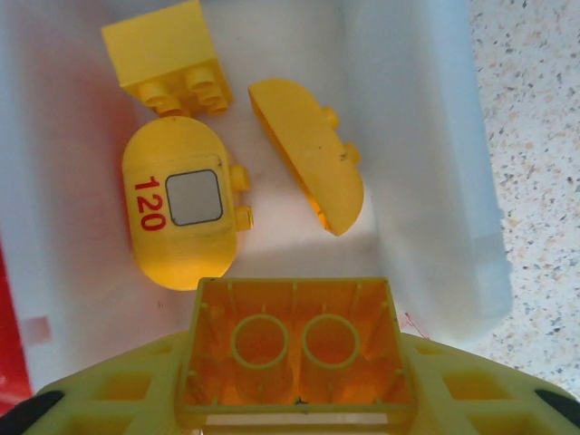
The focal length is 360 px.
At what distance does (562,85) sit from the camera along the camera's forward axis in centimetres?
16.6

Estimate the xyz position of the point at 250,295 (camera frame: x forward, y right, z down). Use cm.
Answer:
(8.6, -1.0, 1.8)

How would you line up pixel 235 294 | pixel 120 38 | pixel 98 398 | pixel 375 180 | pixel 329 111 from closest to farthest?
pixel 98 398 < pixel 235 294 < pixel 120 38 < pixel 329 111 < pixel 375 180

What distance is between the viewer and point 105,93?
0.125m

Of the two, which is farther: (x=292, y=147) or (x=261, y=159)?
(x=261, y=159)

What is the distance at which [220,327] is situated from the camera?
8.6cm

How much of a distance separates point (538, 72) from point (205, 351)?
0.617 ft

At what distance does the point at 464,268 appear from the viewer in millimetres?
91

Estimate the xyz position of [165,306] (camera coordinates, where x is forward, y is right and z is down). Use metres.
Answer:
(0.148, -0.053, 0.036)

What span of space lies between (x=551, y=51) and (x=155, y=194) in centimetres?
18.8

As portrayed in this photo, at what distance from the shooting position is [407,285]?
139 mm

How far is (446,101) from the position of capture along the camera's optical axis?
89mm

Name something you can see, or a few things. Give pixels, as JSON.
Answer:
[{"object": "orange-yellow brick", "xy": [294, 349]}]

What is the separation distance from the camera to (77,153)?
102mm

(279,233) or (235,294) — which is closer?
(235,294)

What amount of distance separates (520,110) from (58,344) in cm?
20.1

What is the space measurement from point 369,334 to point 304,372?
0.020 metres

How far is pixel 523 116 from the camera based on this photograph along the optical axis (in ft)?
0.544
